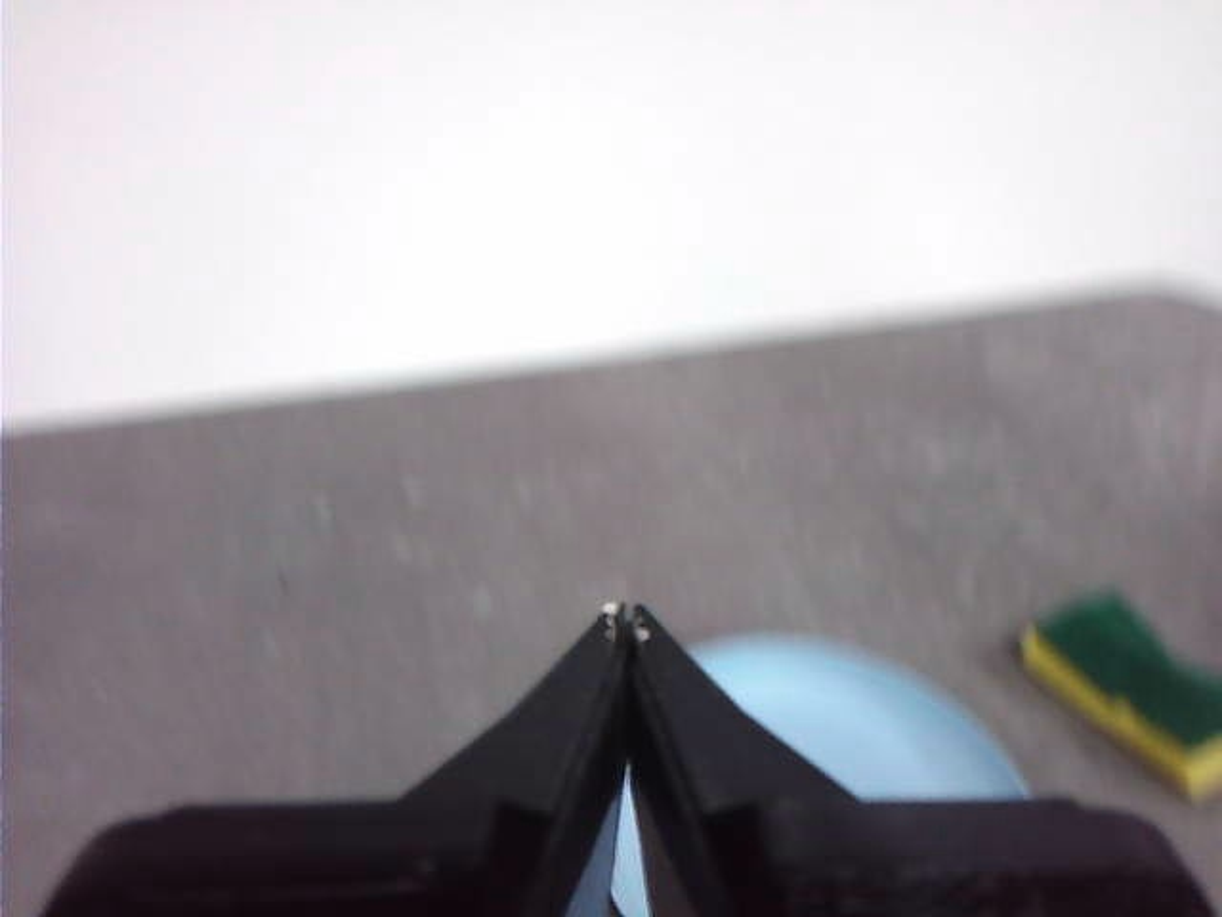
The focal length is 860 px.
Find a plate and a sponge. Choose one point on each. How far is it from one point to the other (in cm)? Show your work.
Plate: pixel (839, 717), depth ≈ 45.7 cm
Sponge: pixel (1127, 690), depth ≈ 45.1 cm
Offset across the image ≈ 14.8 cm
Depth offset = 45.7 - 45.1 = 0.6 cm
Distance = √(offset across the image² + depth offset²) = √(14.8² + 0.6²) = 14.8 cm
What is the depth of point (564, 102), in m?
0.733
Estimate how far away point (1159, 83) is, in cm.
92.7
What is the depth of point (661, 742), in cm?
9.1
